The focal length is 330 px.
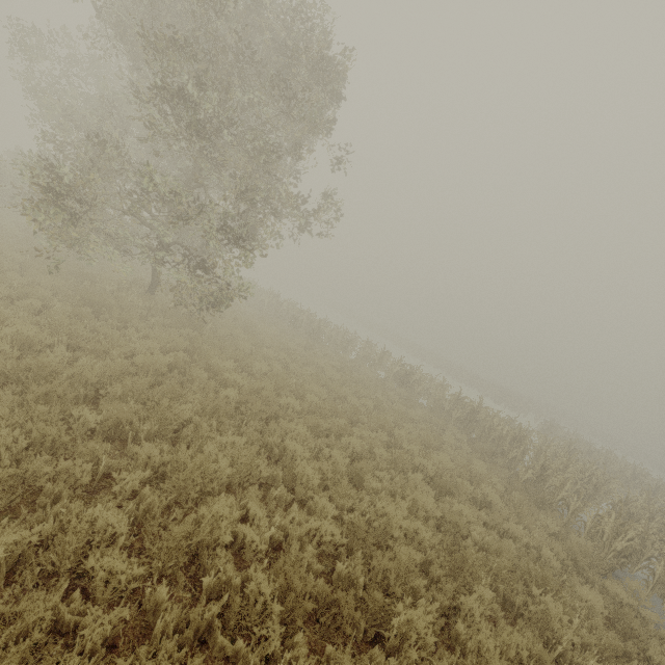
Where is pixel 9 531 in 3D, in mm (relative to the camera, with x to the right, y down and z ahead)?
(-3089, 1905, 3184)

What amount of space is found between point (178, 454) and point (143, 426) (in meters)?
1.24

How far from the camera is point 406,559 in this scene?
493 cm

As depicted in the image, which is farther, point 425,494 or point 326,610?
point 425,494

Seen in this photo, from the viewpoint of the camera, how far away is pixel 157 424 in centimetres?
593

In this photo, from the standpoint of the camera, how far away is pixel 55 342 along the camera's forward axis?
7.00 metres

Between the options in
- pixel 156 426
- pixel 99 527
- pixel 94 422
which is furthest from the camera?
pixel 156 426

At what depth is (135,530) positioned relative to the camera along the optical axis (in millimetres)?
4113

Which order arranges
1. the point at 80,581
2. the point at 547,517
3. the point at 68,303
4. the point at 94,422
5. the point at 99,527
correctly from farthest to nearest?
1. the point at 547,517
2. the point at 68,303
3. the point at 94,422
4. the point at 99,527
5. the point at 80,581

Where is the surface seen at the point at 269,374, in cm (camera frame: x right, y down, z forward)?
(-198, 133, 1048)

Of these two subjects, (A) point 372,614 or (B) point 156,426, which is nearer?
(A) point 372,614

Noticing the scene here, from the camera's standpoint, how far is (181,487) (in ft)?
15.9

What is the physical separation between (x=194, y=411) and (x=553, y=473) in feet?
39.2

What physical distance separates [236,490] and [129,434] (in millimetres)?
1952

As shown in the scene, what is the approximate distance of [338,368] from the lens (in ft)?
51.9

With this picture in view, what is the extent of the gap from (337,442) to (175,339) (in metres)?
5.46

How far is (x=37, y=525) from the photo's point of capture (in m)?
3.57

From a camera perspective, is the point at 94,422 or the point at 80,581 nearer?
the point at 80,581

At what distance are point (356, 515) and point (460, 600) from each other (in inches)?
74.2

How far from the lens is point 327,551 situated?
5.17 meters

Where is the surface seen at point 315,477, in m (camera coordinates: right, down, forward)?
(-0.30, 2.57, 5.89)

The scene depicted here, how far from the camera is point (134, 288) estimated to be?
12672 mm
